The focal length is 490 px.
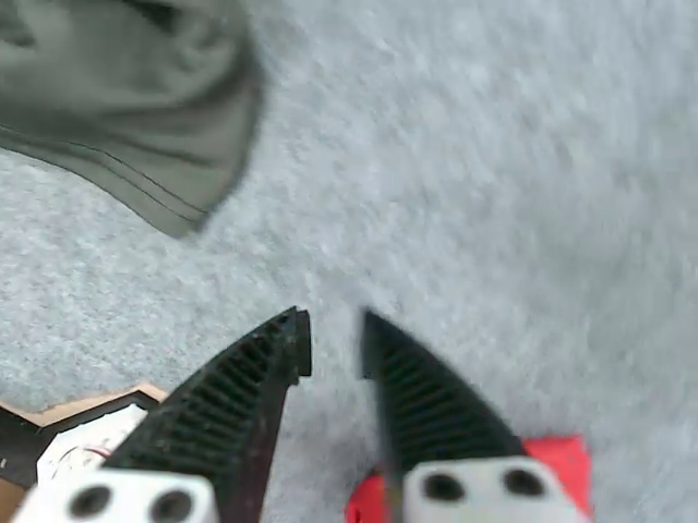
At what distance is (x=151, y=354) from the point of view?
0.859 ft

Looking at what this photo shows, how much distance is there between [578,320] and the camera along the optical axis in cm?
27.1

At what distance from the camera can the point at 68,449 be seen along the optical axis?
0.26 meters

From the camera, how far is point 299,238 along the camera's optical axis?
0.25 meters

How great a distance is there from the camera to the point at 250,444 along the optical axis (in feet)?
0.29

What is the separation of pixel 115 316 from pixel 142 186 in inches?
2.76

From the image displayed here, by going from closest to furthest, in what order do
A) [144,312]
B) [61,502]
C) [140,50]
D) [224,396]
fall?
[61,502], [224,396], [140,50], [144,312]

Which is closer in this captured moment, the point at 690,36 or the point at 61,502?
the point at 61,502

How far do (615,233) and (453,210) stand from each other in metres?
0.09

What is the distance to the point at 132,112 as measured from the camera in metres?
0.22

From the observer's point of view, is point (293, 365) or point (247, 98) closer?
point (293, 365)

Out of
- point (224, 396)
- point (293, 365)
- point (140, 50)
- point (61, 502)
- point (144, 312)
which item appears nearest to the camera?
point (61, 502)

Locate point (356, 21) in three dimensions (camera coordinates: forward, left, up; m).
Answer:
(0.216, -0.006, 0.102)

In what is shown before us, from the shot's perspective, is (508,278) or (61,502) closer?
(61,502)

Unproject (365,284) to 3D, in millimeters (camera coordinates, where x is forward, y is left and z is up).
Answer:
(256, -12, -16)

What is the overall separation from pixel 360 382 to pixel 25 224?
0.19 metres

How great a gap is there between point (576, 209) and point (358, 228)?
110 millimetres

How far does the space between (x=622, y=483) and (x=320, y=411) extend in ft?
0.66

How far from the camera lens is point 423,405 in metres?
0.10

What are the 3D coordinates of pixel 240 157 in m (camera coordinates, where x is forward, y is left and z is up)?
(0.232, 0.048, 0.046)

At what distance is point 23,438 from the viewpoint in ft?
0.88

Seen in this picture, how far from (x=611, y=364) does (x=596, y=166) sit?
116 millimetres

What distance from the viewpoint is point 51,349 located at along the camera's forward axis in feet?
0.84
